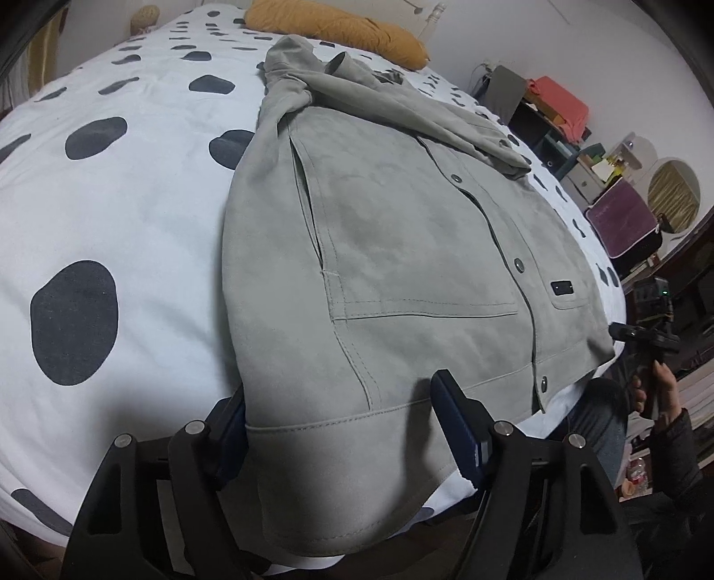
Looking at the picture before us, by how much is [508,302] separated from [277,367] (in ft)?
0.53

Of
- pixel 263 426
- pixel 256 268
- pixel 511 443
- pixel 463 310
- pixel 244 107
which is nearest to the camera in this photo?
pixel 511 443

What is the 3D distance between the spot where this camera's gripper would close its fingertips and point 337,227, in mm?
73

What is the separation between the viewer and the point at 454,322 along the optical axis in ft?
0.46

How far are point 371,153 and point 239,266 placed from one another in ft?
0.56

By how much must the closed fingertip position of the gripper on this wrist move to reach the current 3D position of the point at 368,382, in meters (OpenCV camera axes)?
(0.006, -0.003, -0.028)

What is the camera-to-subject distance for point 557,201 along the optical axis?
536 mm

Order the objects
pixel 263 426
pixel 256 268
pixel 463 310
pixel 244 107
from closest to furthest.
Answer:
pixel 263 426, pixel 256 268, pixel 463 310, pixel 244 107

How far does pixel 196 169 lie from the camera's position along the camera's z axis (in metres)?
0.14

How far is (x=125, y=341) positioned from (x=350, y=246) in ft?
0.37

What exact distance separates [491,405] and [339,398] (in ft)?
0.34

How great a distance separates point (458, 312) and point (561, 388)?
6.51 inches

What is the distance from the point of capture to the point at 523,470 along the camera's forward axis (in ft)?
0.17

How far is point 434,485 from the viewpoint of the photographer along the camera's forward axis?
0.310 feet

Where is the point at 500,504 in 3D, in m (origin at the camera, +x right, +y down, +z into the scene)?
(0.033, 0.046, 0.042)

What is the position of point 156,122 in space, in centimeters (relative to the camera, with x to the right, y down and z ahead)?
(-16.2, -14.7, 14.8)

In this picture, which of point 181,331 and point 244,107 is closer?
point 181,331

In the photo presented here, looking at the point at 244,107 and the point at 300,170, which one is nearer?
the point at 300,170

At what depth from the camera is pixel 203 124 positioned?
0.551 ft

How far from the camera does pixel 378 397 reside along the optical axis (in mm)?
102

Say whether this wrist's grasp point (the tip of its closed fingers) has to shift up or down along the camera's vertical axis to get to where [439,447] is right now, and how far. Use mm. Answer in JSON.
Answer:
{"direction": "down", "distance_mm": 31}

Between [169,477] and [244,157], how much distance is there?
15.6 cm

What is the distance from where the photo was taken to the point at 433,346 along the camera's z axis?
12.6 centimetres

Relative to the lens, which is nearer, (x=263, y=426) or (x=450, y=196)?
(x=263, y=426)

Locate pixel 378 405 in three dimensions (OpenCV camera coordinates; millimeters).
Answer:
(10, 41, 100)

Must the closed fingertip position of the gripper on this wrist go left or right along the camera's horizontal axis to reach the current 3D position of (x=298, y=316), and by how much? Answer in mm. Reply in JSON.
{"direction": "left", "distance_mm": 20}

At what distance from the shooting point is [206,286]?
11.1cm
